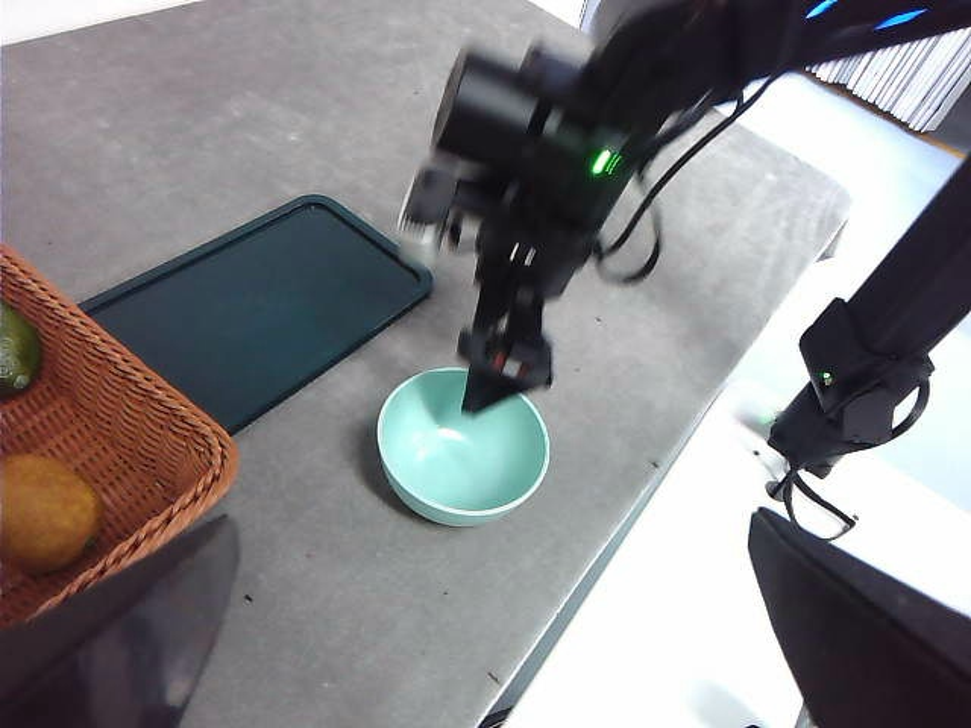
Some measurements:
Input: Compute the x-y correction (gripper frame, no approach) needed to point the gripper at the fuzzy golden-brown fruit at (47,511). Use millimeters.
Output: left 246 mm and down 137 mm
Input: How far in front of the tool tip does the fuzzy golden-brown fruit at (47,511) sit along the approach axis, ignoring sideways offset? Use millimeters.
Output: about 221 mm
